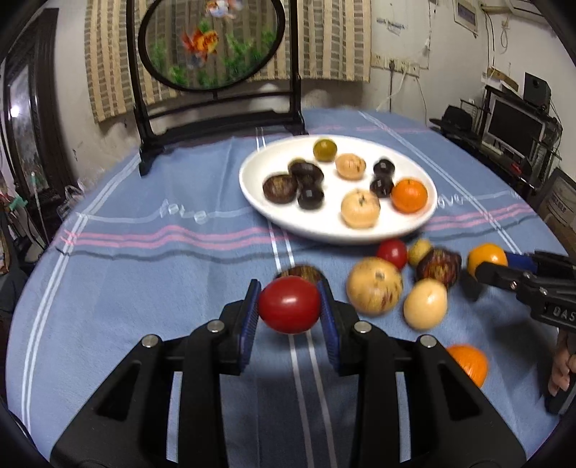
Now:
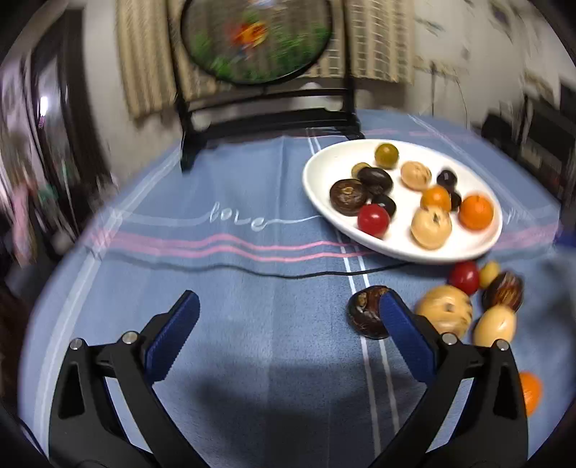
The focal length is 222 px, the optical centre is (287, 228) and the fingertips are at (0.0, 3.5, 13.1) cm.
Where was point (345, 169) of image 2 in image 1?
[282, 165]
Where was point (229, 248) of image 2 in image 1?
[176, 237]
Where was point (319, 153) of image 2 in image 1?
[261, 152]
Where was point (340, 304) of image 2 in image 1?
[266, 281]
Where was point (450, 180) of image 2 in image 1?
[387, 169]
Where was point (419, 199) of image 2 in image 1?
[351, 187]
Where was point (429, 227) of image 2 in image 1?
[356, 209]
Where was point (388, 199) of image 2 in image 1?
[316, 188]
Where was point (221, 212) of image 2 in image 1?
[168, 207]
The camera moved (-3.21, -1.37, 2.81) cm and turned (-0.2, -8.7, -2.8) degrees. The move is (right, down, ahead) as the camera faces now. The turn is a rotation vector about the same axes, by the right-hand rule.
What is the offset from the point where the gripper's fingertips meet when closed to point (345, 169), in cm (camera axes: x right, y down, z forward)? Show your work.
In image 1: (282, 165)
Lens distortion: too large to triangulate
Estimated depth: about 29.3 cm
Right of the camera: about 8.0 cm
Down from the camera: about -8.1 cm
Offset = (right, down, depth) - fingertips = (8.0, -8.1, 29.3) - (0.0, 3.5, 13.1) = (8.0, -11.6, 16.2) cm
If I closed now, would that point be between the fingertips? no
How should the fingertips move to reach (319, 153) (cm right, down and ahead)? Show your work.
In image 1: (261, 152)
Lens distortion: too large to triangulate
Estimated depth: about 28.6 cm
Right of the camera: about 4.3 cm
Down from the camera: about -10.1 cm
Offset = (right, down, depth) - fingertips = (4.3, -10.1, 28.6) - (0.0, 3.5, 13.1) = (4.3, -13.6, 15.5) cm
If I closed now, would that point be between the fingertips? no
